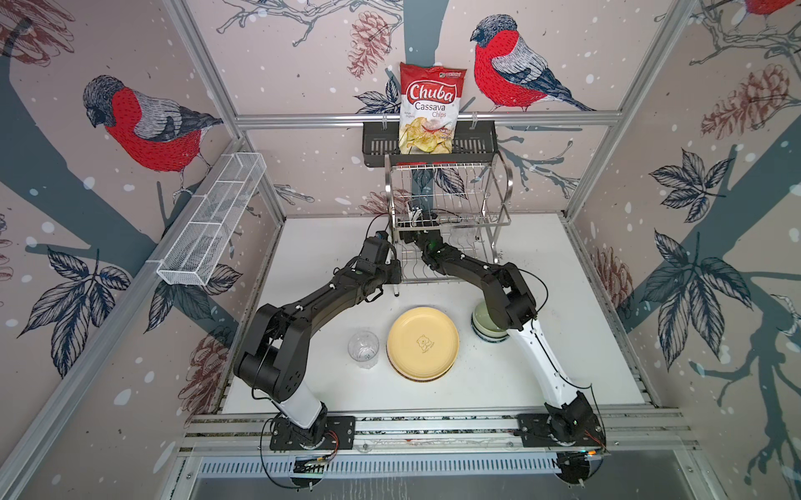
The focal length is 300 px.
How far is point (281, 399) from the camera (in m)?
0.460
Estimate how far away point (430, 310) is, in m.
0.888
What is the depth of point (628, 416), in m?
0.780
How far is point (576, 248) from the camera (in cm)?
114.9
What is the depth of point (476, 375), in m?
0.835
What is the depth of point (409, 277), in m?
0.980
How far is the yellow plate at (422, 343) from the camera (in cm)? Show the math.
Endpoints: (385, 343), (459, 343)
Real size ≈ 20.8 cm
Apparent size = 459 - 385 = 74 px
Distance = focal length × real size / apparent size = 300 × 20.8 / 74 = 84.3 cm
